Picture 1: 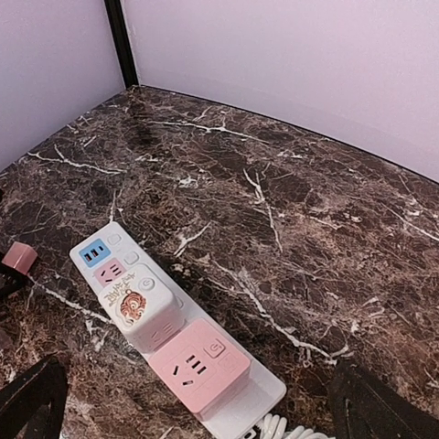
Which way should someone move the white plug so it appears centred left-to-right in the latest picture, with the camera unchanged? Right
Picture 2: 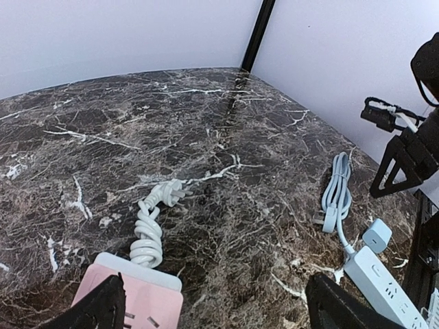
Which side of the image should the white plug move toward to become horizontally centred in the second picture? Left
